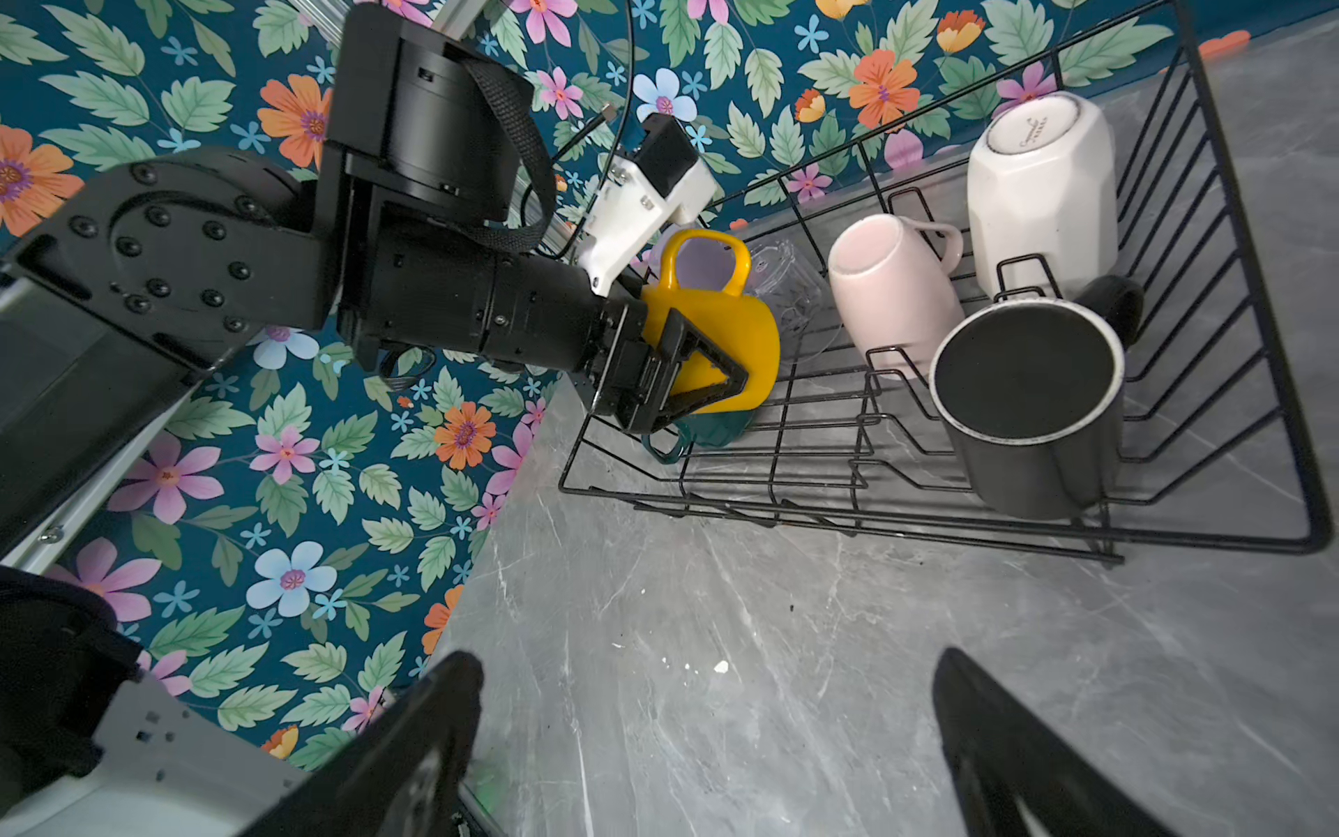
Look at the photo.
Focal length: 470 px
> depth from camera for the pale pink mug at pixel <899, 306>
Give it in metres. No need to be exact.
Approximately 0.32 m.
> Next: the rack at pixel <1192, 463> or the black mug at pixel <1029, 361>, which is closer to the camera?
The black mug.
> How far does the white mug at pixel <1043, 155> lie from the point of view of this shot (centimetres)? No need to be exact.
Approximately 26 cm.
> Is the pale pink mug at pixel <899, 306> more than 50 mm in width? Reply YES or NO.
YES.
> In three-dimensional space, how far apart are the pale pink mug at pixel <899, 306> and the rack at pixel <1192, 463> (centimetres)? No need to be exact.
Approximately 18 cm.
